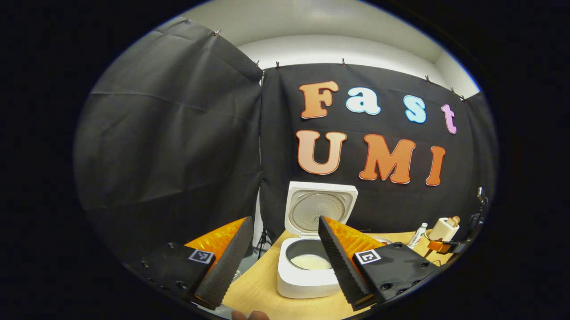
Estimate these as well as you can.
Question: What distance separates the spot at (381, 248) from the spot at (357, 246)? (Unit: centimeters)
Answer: 2.1 cm

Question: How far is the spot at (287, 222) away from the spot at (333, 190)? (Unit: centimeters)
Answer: 21.2 cm

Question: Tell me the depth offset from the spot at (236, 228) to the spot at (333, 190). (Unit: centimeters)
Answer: 29.6 cm

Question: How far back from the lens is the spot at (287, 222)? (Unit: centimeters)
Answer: 47.1 cm

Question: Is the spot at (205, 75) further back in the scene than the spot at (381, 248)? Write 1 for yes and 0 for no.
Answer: 1

